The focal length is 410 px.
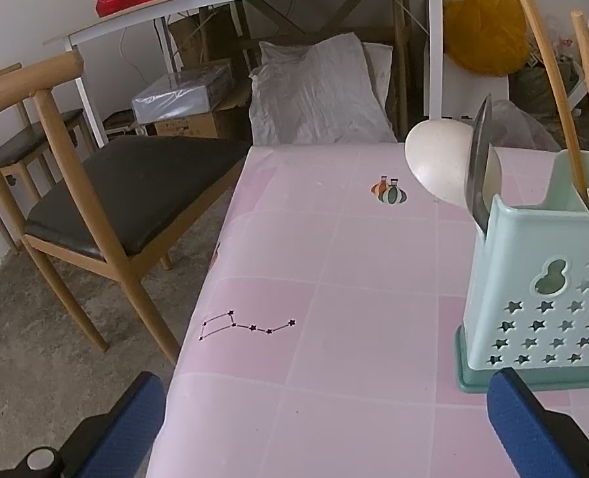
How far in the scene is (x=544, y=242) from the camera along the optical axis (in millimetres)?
153

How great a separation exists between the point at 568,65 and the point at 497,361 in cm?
195.0

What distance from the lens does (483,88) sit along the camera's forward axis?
1.50 m

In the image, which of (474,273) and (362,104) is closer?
(474,273)

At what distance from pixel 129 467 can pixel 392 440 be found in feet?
0.61

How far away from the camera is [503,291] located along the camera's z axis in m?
0.18

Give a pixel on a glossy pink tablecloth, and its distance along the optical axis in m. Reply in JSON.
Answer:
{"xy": [359, 372], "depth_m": 0.262}

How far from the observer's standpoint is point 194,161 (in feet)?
2.33

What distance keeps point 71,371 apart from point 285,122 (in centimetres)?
108.1

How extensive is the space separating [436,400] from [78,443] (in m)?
0.23

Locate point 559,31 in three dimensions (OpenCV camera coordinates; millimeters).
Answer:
(1313, -1100, 1536)

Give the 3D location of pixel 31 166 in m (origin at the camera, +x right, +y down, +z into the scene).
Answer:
(-1.125, -0.323, 1.443)

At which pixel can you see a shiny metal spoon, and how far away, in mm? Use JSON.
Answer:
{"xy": [480, 162], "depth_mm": 162}

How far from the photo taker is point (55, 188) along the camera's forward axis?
761mm

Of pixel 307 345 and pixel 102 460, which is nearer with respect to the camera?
pixel 102 460

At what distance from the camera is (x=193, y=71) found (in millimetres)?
1442

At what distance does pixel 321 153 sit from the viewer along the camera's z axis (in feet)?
1.73

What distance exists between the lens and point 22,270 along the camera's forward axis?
4.292ft

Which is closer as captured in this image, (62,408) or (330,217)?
(330,217)
